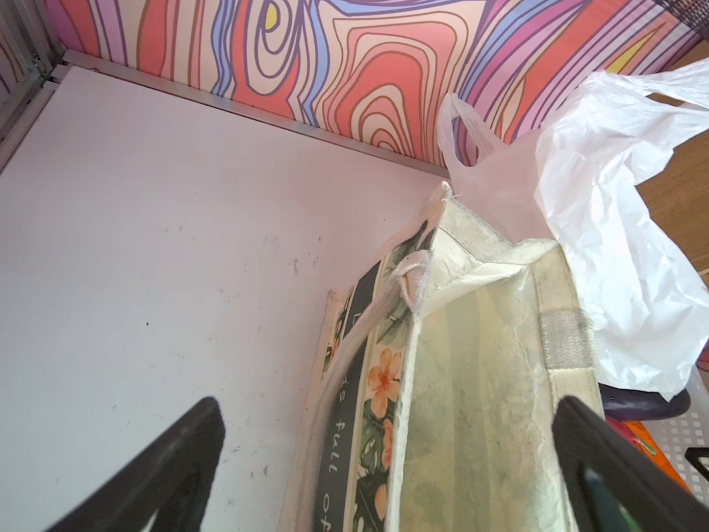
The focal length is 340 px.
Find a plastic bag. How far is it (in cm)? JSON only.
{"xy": [553, 185], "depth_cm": 25.7}
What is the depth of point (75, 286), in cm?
33.7
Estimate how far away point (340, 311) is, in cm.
40.1
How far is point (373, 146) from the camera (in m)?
0.61
